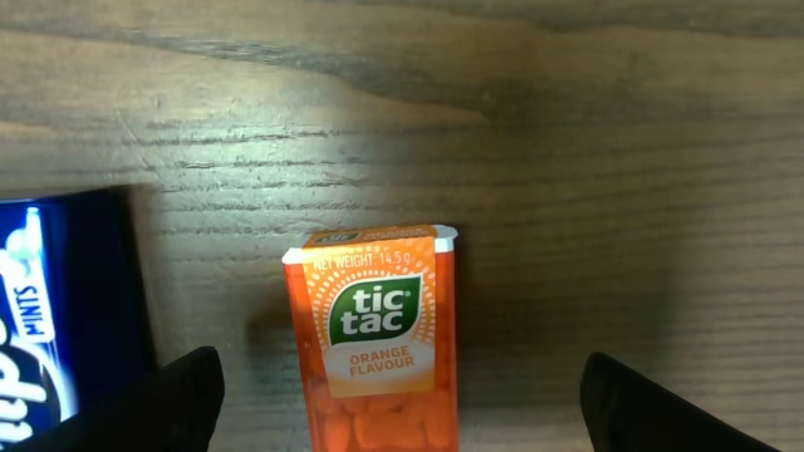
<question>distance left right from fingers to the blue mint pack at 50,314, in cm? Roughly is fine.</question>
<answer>Estimate: 7 cm to the left.</answer>
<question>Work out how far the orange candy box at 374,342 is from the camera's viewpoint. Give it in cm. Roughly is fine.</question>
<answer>Roughly 9 cm from the viewpoint.</answer>
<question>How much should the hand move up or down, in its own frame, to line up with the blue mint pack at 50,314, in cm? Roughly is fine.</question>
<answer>Shift 2 cm up to line up.</answer>
